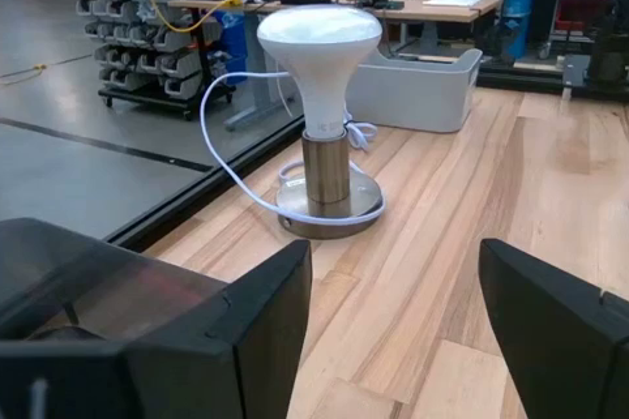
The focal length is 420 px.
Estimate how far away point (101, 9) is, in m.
2.955
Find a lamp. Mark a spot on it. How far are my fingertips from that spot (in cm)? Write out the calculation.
Where the fingertips would meet: pixel (400, 262), depth ≈ 11.0 cm
Lamp: pixel (321, 38), depth ≈ 29.2 cm
Ahead = object depth - fingertip depth = 29.2 - 11.0 = 18.2 cm
Right of the fingertips ≈ -3.7 cm
Down from the fingertips ≈ -12.3 cm
Distance = sqrt(ahead^2 + right^2 + down^2) = sqrt(18.2^2 + (-3.7)^2 + (-12.3)^2) = 22.3 cm
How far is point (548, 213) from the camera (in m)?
0.391
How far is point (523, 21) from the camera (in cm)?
352.8
